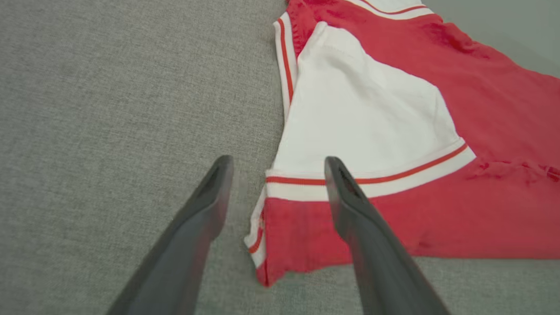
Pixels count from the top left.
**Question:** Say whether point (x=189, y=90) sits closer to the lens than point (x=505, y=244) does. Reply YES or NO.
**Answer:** YES.

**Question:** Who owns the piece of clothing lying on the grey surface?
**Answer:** I can't tell from the photo who owns it.

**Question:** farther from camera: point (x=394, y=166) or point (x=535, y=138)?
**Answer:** That would be point (x=535, y=138).

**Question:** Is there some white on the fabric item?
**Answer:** Yes, there is

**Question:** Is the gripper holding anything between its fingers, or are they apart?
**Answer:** Nothing gripped; the fingers are apart

